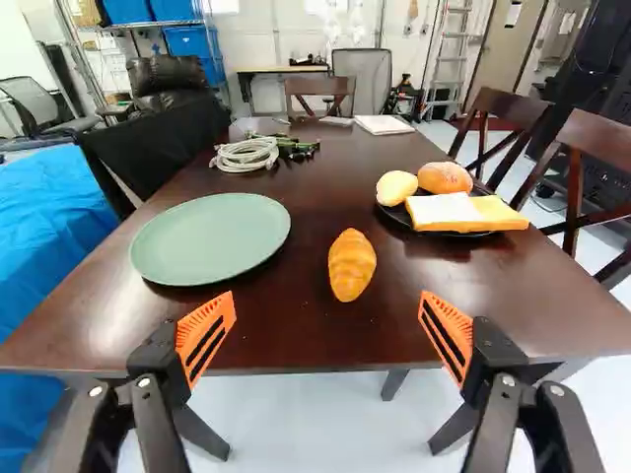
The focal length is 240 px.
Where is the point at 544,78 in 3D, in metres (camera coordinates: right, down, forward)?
(3.929, -3.026, 4.040)

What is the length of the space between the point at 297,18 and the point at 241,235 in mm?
3931

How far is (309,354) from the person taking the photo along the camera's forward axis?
0.835 ft

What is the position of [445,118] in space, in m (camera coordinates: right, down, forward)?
(2.134, -2.282, 4.148)

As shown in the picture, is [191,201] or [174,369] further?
[191,201]

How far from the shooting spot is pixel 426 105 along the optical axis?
3879 millimetres

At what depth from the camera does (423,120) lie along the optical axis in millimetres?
4069

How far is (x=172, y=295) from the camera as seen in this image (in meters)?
0.316

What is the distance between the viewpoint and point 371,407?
0.819 meters

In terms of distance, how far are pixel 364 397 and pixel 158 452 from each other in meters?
0.917

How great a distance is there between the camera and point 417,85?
3.860 meters

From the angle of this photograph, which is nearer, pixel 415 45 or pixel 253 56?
pixel 253 56

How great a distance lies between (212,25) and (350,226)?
364.2 cm

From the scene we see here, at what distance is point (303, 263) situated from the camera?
36.3 cm

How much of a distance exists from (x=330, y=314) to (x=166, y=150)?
23.69 inches

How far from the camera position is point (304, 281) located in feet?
1.098

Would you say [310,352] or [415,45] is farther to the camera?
[415,45]

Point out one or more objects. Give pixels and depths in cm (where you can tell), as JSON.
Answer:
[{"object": "coiled cable", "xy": [247, 154]}, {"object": "croissant", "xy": [353, 266], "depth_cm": 30.7}, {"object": "black plate", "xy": [391, 210], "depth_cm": 46.7}, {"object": "table", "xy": [295, 330], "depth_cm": 27.6}, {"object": "green plate", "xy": [211, 234], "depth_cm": 41.5}]
